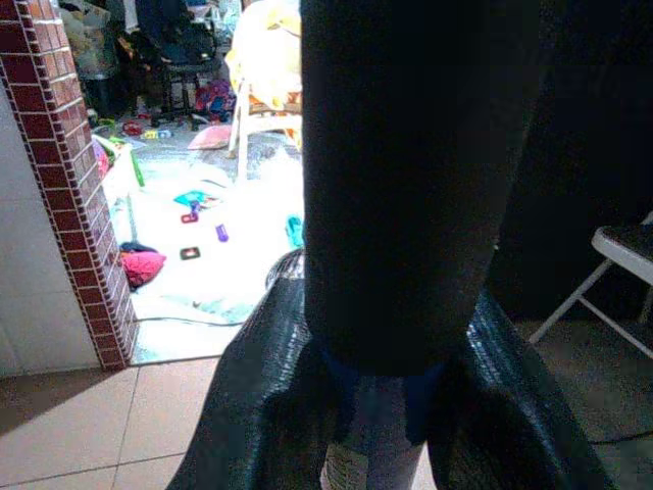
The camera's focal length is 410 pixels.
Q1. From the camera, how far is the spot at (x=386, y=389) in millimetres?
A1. 63

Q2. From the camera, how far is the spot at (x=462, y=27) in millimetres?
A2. 48

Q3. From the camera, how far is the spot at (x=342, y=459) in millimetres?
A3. 77

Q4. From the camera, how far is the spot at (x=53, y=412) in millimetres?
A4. 1015

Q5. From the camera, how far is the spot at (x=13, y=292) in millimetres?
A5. 980

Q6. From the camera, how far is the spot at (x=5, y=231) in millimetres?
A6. 904

